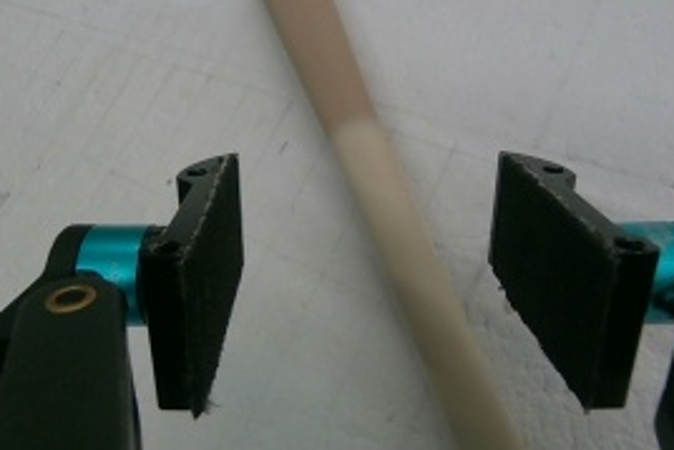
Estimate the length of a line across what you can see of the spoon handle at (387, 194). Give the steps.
Physical size ≈ 1.6 cm
Edge pixels: (357, 208), (407, 186)
Apparent size = √((407 − 357)² + (208 − 186)²) = 55 px
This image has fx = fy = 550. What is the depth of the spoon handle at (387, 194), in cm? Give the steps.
Distance = focal length × physical size ÷ apparent size = 550 × 1.6 ÷ 55 = 16.0 cm
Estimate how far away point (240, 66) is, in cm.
20.3
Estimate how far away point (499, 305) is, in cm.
13.7
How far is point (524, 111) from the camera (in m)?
0.154
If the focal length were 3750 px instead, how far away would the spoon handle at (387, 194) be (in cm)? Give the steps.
Distance = focal length × physical size ÷ apparent size = 3750 × 1.6 ÷ 55 = 109.1 cm
